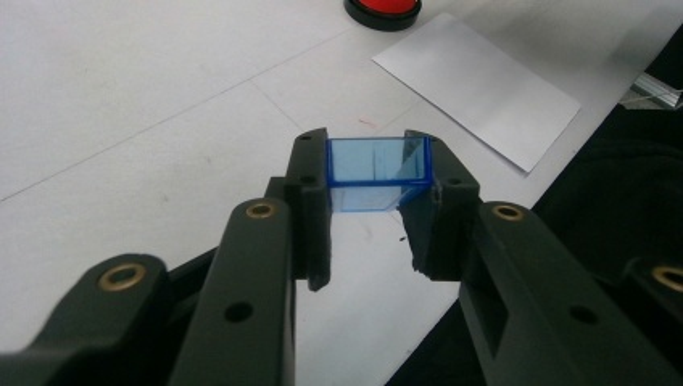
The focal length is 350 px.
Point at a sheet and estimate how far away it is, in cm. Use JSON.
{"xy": [477, 78], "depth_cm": 28.6}
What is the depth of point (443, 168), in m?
0.10
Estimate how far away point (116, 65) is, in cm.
23.8
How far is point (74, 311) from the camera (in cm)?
5.4
